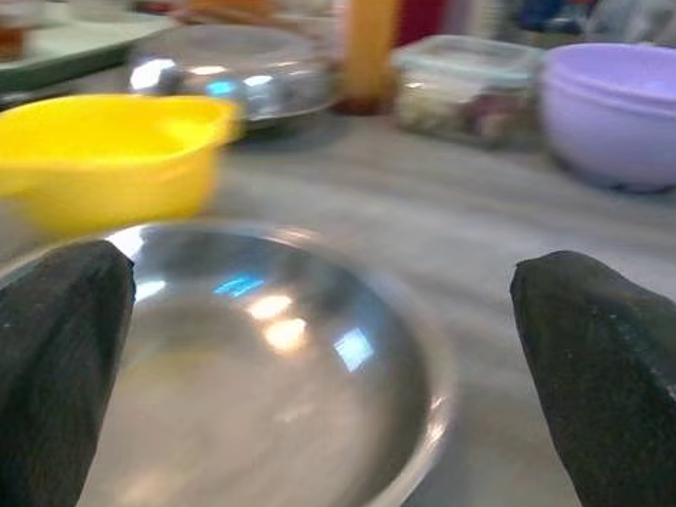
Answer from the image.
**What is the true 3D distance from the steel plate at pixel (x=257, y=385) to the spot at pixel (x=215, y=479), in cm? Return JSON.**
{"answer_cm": 3.8}

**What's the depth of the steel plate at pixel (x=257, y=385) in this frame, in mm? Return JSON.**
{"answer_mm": 204}

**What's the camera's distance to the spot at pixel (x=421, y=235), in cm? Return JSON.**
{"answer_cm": 32.0}

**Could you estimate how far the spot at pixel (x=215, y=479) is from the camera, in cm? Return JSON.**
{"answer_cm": 17.4}

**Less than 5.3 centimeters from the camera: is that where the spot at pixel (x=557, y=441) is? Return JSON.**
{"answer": false}

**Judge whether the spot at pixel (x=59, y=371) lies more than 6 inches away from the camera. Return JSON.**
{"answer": false}

